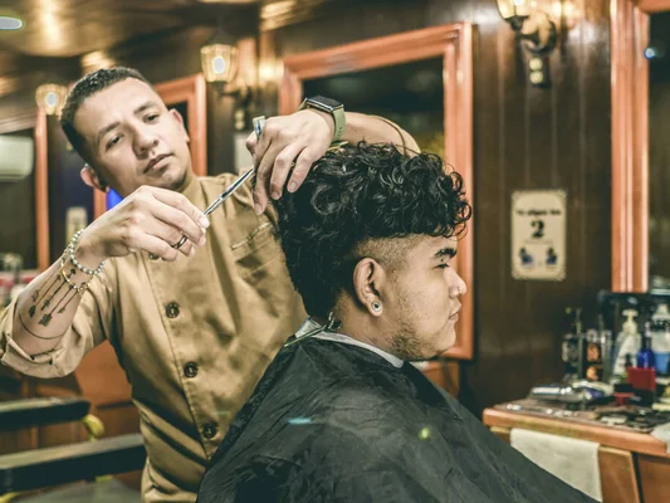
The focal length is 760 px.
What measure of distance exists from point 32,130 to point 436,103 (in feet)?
14.6

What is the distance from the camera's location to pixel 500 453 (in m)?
1.64

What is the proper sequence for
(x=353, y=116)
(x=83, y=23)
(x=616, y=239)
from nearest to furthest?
1. (x=353, y=116)
2. (x=616, y=239)
3. (x=83, y=23)

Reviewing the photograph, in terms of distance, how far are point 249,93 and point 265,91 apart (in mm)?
134

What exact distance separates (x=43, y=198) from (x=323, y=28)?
3549 millimetres

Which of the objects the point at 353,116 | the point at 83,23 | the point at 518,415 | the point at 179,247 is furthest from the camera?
the point at 83,23

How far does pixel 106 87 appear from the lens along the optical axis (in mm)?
1767

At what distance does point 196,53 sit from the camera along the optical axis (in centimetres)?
528

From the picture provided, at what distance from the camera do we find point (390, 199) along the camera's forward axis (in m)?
1.37

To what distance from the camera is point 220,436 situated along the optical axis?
1.75m

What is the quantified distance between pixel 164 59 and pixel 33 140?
218 centimetres

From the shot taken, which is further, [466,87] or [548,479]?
[466,87]

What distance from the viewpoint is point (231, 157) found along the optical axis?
5098mm

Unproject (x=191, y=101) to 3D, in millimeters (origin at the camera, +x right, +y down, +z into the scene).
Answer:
(-1002, -1050, 5272)

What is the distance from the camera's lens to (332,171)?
1.40 m

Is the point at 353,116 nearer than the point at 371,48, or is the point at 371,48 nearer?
the point at 353,116

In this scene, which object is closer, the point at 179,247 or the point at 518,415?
the point at 179,247

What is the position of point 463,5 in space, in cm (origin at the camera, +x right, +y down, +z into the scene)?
(64, -122, 377)

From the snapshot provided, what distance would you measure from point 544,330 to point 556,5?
1.46 metres

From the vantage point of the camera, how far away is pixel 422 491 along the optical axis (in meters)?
1.20

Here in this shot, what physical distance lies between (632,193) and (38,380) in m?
3.44

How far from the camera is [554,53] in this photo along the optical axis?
343cm

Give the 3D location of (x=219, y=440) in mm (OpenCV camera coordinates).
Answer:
(-269, 439, 1753)
